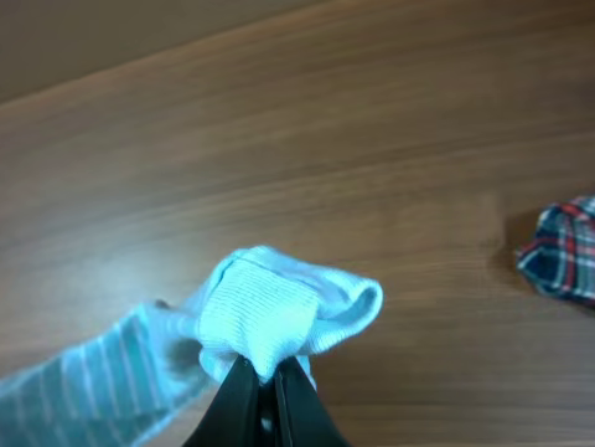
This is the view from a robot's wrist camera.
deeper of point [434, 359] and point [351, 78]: point [351, 78]
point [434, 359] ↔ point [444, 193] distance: 16 centimetres
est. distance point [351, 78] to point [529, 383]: 35 centimetres
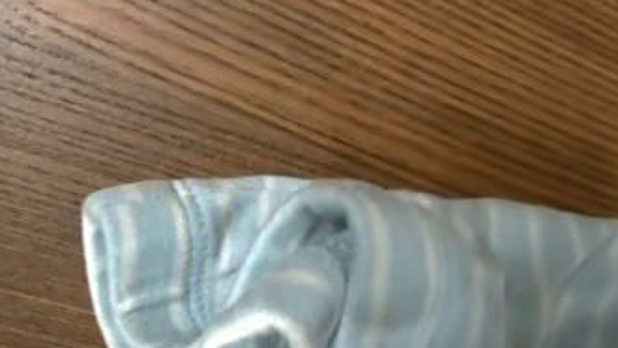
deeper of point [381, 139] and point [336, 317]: point [381, 139]
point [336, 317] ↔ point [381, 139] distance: 5 centimetres
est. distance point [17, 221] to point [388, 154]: 9 centimetres
